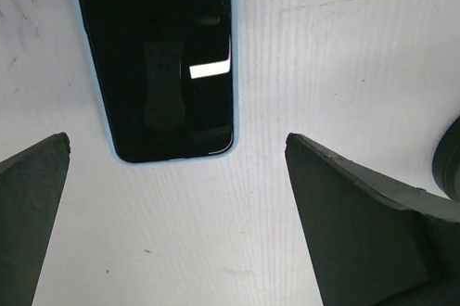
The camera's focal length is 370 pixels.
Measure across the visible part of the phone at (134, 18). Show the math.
Physical size ≈ 7.6 cm
Opposite edges: (78, 20), (234, 16)
Apparent size = √((234 − 78)² + (20 − 16)²) = 156 px
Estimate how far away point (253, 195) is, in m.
0.255
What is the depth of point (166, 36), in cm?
18.2
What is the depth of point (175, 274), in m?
0.302
